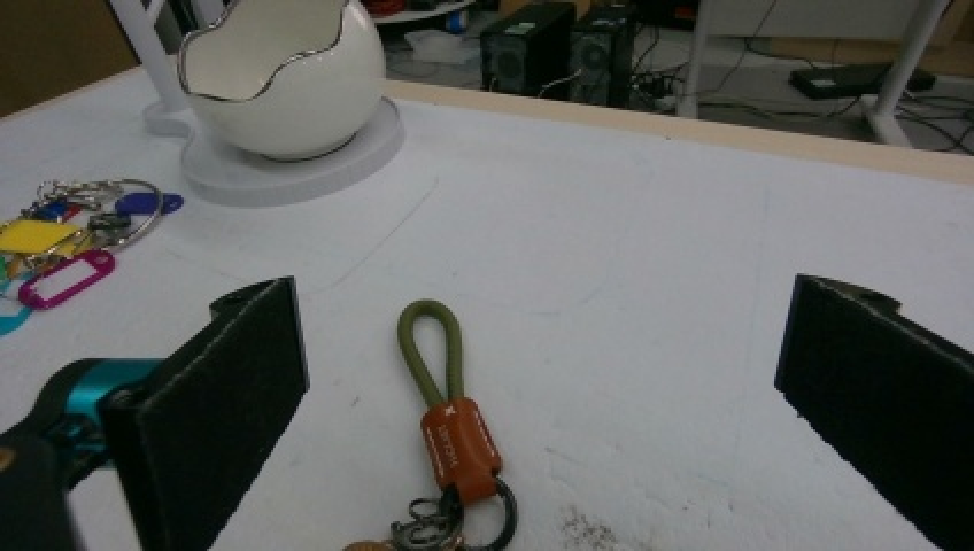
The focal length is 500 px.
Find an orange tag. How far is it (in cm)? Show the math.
Location: (465, 455)
Edges: (446, 402), (478, 500)
Span in pixels = √((478 - 446)² + (500 - 402)²) = 103 px
True span ≈ 3.9 cm
Depth = focal length · true span / span in pixels = 500 · 3.9 / 103 = 18.9 cm
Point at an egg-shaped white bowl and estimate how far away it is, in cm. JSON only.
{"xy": [281, 40], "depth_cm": 37.3}
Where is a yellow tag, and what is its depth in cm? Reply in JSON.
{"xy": [28, 235], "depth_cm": 29.8}
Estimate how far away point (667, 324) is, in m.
0.24
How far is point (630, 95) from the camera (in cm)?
187.1
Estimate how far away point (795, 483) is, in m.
0.18
